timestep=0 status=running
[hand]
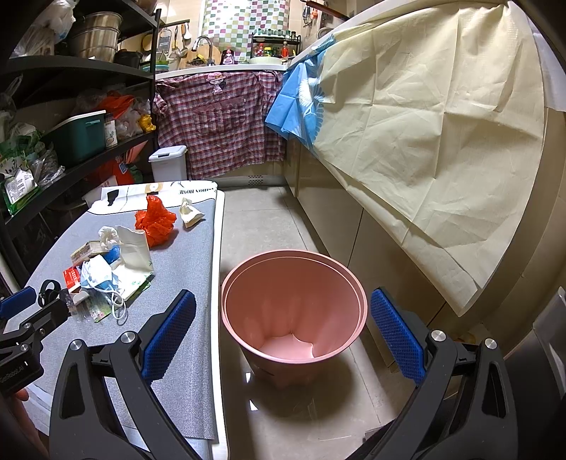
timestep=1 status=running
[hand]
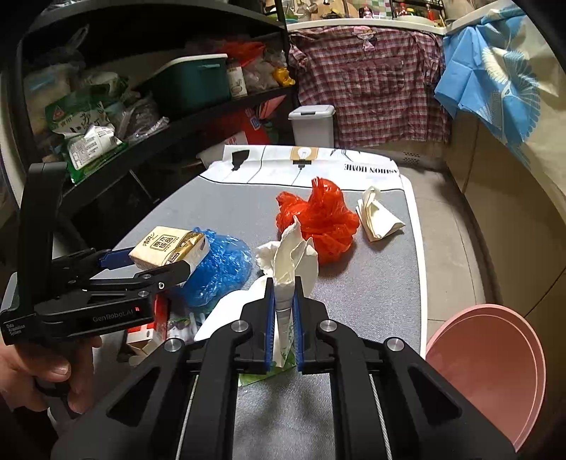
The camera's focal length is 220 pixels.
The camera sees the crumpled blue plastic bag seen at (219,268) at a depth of 22.1 cm.
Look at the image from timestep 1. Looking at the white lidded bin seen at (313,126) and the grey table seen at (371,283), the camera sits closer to the grey table.
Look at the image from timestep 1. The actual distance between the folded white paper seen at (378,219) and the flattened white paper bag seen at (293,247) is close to 15.3 cm.
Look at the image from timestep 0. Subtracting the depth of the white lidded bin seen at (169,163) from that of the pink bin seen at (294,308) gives -48.6 cm.
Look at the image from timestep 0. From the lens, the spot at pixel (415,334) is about 6.6 cm away.
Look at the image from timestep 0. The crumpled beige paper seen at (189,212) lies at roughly 45.4 cm from the camera.
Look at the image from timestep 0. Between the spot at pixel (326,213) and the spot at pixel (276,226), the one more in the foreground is the spot at pixel (326,213).
